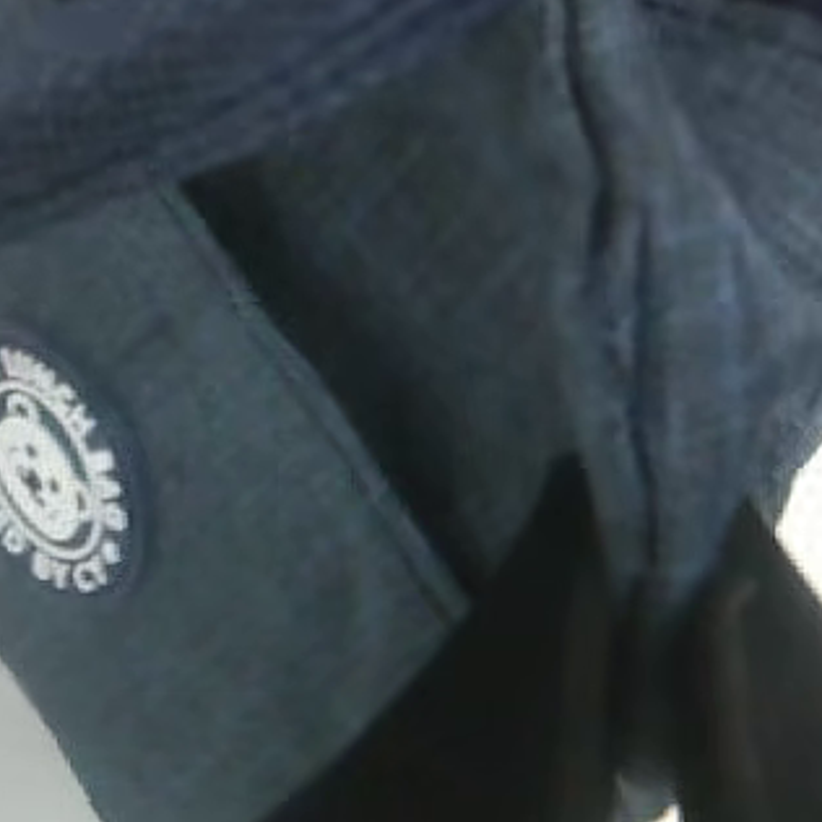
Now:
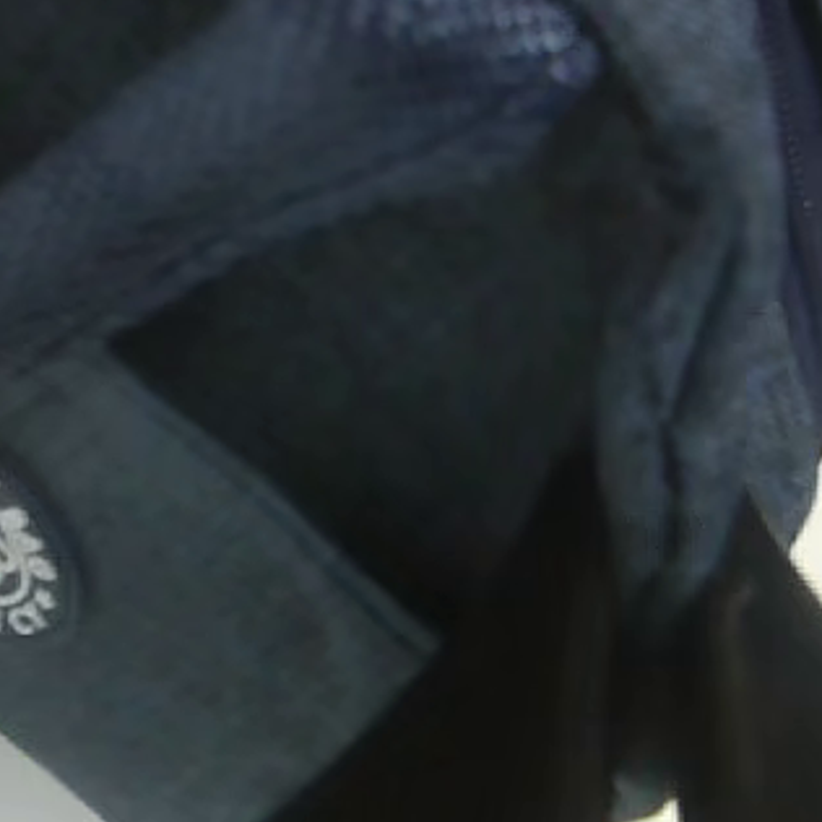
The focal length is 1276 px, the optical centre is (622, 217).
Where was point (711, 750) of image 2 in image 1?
on the gripper
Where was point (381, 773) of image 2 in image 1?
on the gripper
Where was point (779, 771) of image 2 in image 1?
on the gripper
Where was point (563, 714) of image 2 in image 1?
on the gripper
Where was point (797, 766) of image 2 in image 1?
on the gripper
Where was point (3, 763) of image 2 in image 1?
out of view
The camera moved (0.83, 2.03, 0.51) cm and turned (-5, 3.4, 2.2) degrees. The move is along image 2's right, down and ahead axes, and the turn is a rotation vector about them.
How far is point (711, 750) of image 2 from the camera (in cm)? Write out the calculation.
In image 1: it moves with the camera, so can't triangulate
Depth ~ 7.7 cm
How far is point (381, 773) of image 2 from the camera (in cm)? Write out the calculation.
In image 1: it moves with the camera, so can't triangulate
Depth ~ 7.2 cm
